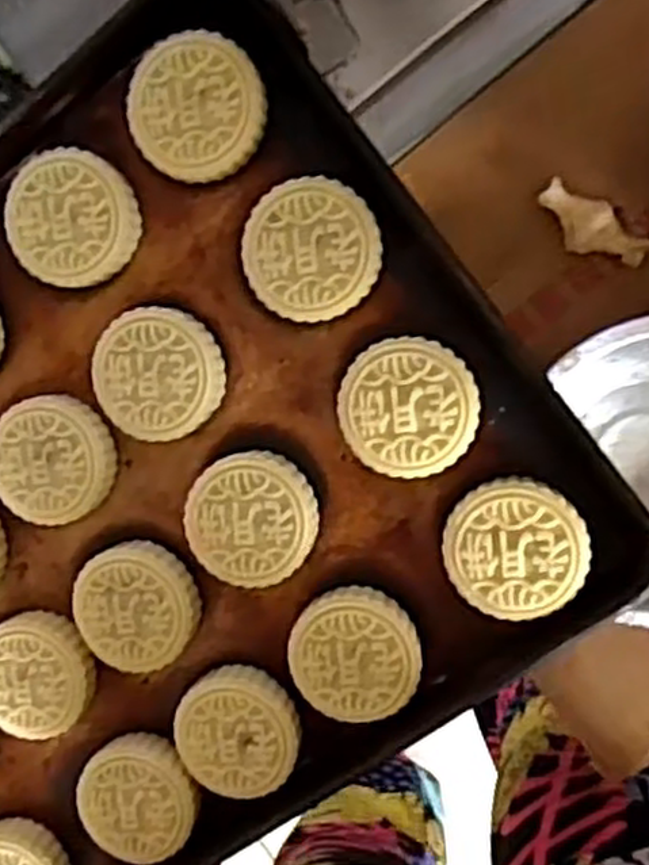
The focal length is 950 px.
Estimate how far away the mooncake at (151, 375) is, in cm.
51.7
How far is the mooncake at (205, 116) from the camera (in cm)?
49.9
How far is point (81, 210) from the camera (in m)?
0.51
